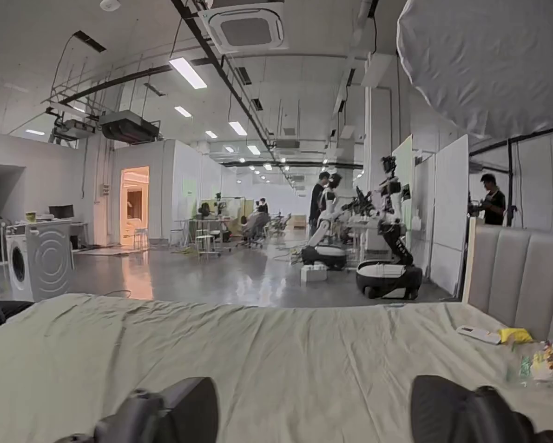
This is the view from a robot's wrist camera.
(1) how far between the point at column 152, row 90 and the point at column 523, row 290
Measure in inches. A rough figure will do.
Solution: 331 inches
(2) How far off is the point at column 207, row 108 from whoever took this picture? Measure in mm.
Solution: 7452 millimetres
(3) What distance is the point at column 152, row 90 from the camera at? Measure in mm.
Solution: 6578 millimetres
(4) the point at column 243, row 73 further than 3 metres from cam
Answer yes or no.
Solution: yes
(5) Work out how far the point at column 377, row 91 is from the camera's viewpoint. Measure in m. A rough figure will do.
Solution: 5.81 metres
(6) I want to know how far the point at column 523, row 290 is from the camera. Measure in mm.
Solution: 568 millimetres
